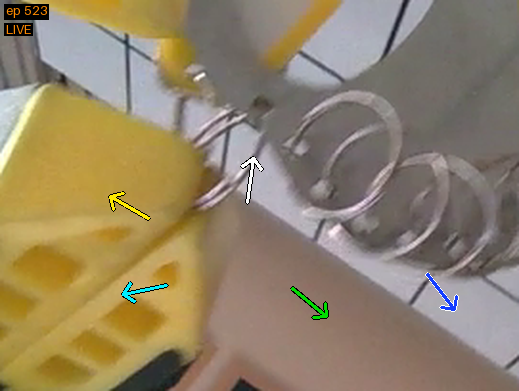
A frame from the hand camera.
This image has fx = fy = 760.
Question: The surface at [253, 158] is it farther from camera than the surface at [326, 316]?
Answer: no

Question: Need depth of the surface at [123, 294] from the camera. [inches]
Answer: approximately 5.6 inches

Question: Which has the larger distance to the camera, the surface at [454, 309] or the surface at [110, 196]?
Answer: the surface at [454, 309]

